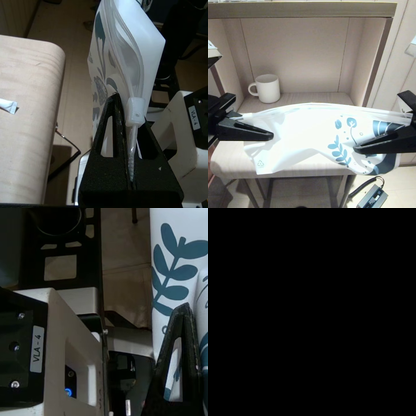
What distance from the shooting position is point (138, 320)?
43.06 inches

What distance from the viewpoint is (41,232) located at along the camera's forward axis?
610mm

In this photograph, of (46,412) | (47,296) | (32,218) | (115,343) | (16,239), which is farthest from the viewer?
(16,239)

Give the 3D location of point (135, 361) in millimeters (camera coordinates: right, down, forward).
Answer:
(88, 138, 831)

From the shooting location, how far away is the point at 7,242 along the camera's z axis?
115.7 centimetres

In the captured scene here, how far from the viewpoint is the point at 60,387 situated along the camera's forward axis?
29.6 centimetres

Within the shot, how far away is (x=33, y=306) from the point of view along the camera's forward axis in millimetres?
279

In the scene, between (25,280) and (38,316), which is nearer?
(38,316)

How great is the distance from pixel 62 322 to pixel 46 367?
6.5cm

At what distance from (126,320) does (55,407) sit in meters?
0.624

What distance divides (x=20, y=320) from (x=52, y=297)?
0.041m

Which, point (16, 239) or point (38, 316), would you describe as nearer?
point (38, 316)

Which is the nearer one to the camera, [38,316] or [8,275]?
[38,316]

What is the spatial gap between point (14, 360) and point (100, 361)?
255 mm

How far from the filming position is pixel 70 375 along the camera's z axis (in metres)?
0.503

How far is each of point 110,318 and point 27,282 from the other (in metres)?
0.368

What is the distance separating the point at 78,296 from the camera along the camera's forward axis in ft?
1.788

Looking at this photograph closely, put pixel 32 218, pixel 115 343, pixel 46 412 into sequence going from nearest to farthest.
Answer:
1. pixel 46 412
2. pixel 32 218
3. pixel 115 343

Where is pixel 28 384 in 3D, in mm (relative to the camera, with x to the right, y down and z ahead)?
(-59, 57, 250)

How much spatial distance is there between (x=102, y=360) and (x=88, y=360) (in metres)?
0.082

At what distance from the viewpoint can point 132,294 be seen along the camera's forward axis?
3.737 feet

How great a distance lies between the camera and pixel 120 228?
50.14 inches

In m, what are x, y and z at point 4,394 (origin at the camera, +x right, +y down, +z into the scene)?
(-0.072, 0.061, 0.236)
